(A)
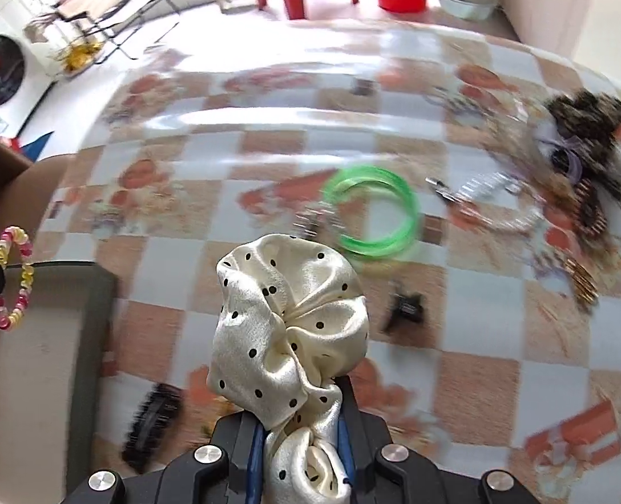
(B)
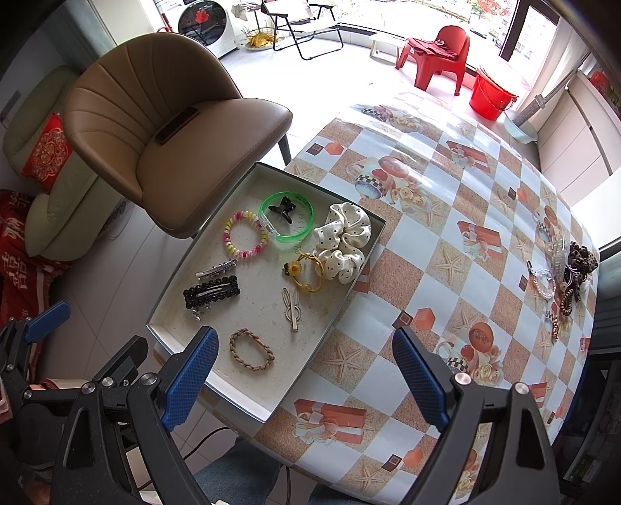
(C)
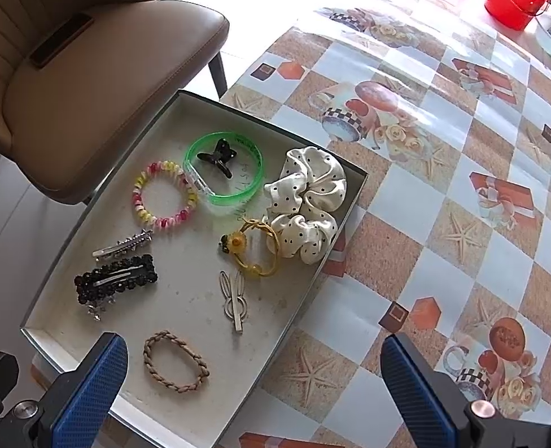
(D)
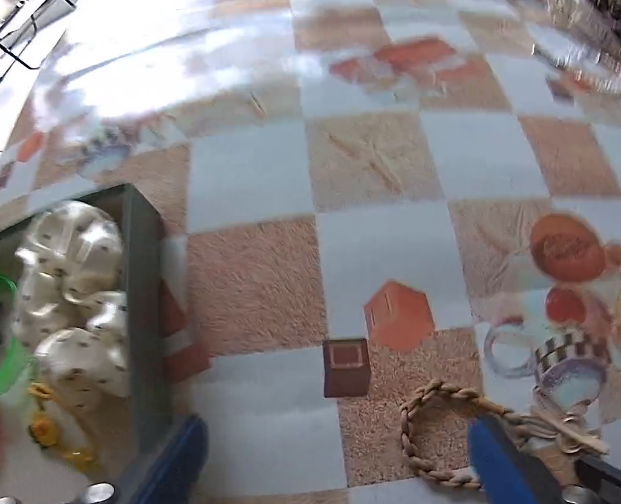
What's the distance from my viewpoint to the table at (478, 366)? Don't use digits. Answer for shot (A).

twenty-two centimetres

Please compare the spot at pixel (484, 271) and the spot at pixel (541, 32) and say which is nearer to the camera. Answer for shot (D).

the spot at pixel (484, 271)

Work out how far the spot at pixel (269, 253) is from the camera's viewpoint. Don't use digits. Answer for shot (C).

thirty-one centimetres

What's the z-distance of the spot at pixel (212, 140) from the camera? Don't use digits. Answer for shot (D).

twenty-one centimetres

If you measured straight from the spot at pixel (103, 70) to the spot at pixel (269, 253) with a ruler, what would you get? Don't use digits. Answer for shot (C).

fifty-one centimetres

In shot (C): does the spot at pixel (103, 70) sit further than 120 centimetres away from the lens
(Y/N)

N

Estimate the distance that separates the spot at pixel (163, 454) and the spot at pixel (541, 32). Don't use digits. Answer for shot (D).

thirty-eight centimetres

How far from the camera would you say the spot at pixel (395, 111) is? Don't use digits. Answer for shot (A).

thirty-three centimetres

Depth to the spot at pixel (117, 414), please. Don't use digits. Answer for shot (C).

twenty-three centimetres

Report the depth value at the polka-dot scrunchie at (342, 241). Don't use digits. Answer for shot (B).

twenty-nine centimetres

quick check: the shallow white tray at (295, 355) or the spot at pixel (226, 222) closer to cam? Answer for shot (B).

the shallow white tray at (295, 355)

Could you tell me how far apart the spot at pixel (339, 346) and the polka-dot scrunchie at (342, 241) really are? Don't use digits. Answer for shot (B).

thirteen centimetres

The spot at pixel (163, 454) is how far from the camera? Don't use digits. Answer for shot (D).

eight centimetres

